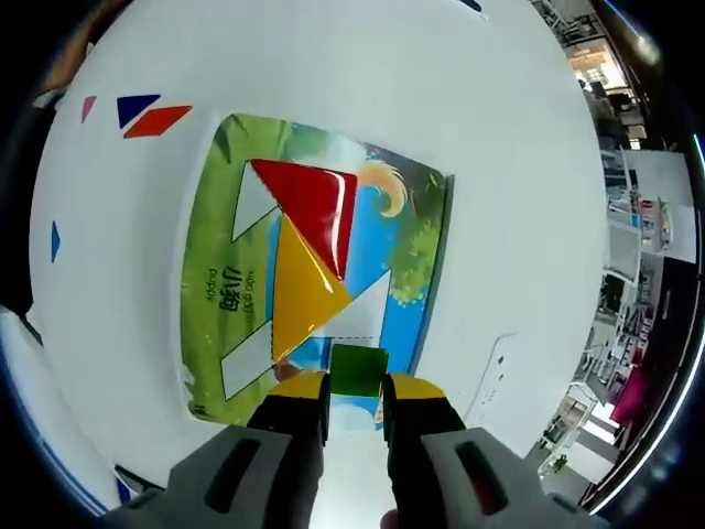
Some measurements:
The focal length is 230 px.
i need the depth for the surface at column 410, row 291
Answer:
14.5cm
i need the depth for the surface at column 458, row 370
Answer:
20.6cm
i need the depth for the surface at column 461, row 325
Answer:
19.5cm
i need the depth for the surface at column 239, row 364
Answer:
11.6cm
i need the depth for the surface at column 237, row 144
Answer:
10.3cm
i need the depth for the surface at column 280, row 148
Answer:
11.2cm
